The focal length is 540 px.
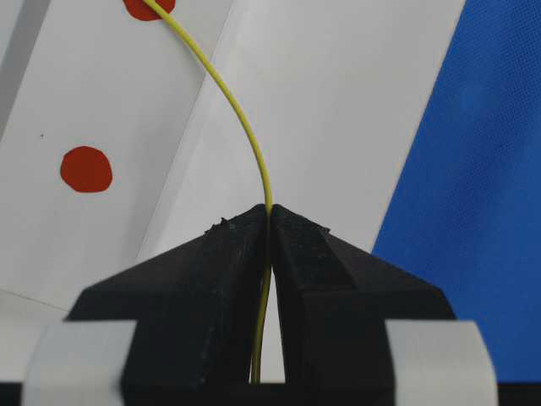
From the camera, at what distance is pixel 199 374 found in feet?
0.20

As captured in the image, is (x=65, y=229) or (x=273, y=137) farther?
(x=273, y=137)

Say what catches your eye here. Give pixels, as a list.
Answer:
- thin yellow solder [245,126]

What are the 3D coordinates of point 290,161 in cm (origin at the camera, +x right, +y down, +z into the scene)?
(1.1, -1.4, 20.8)

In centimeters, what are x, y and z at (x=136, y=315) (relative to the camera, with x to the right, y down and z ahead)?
(-1.6, 1.5, 7.1)

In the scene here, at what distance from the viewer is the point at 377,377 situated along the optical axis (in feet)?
0.20

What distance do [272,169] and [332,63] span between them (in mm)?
47

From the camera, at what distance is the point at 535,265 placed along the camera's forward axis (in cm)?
23.6

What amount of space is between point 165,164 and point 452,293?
136mm

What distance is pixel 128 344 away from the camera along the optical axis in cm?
6.6

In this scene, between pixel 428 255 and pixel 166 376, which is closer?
pixel 166 376

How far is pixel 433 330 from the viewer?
0.225ft

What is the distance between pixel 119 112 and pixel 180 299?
11.7 centimetres

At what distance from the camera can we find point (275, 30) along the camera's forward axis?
7.89 inches

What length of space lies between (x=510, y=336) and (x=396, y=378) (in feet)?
0.67

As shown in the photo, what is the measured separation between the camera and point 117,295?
0.246 feet

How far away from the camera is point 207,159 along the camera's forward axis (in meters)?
0.20

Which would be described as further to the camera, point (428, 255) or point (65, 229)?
point (428, 255)
